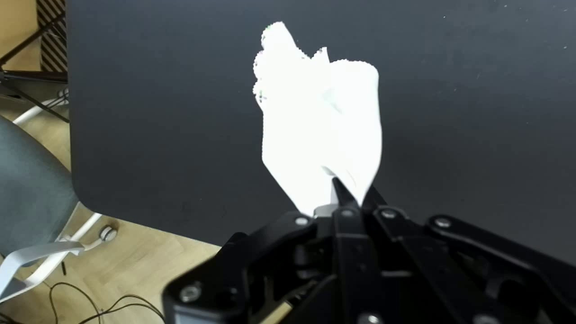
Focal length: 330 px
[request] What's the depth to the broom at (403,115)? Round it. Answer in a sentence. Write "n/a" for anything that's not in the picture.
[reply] n/a
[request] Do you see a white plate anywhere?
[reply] No
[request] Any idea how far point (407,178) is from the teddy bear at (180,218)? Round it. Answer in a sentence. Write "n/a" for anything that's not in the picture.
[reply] n/a
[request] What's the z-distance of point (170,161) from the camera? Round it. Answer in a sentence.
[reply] It's 54 cm away.
